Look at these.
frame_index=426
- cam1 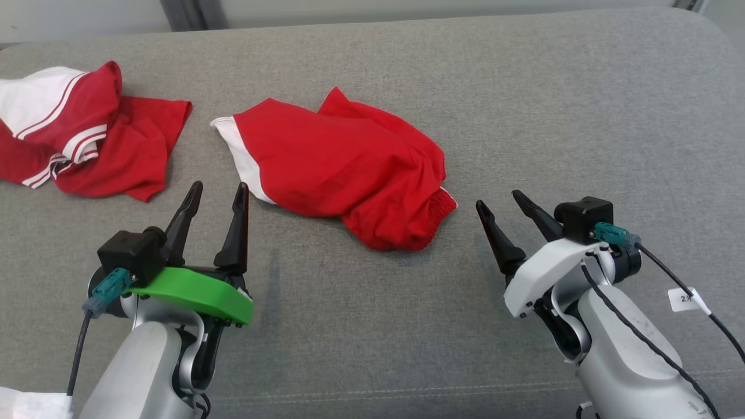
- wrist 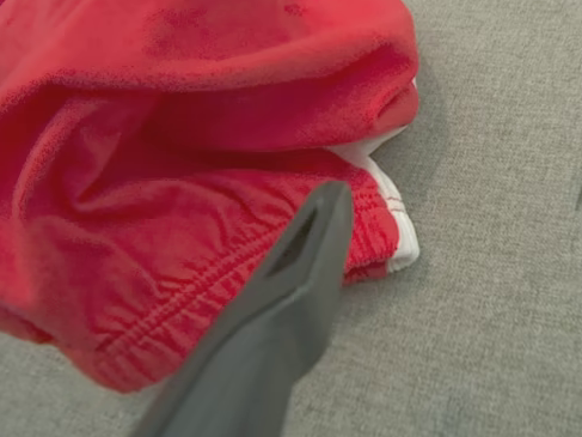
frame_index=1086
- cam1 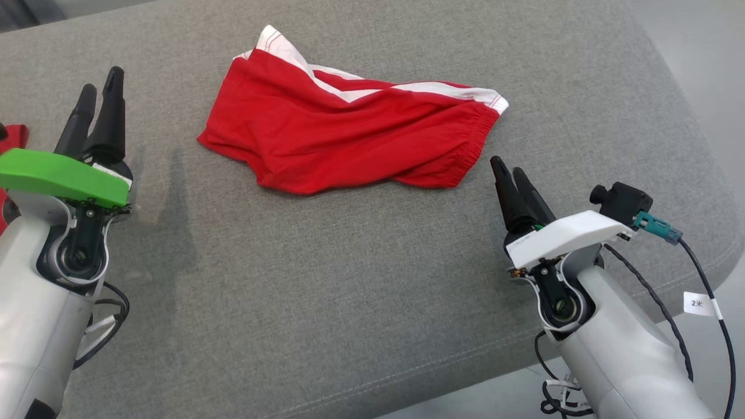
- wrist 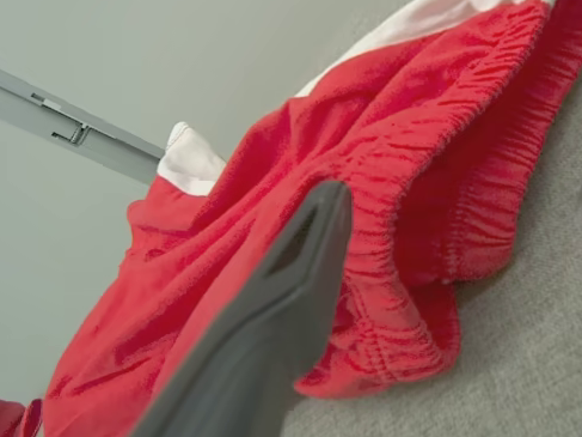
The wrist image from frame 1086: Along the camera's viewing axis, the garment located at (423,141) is 13.9cm out.
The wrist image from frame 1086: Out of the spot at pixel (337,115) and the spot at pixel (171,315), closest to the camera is the spot at pixel (337,115).
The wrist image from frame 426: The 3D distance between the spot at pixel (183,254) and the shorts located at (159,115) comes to 3.2cm.
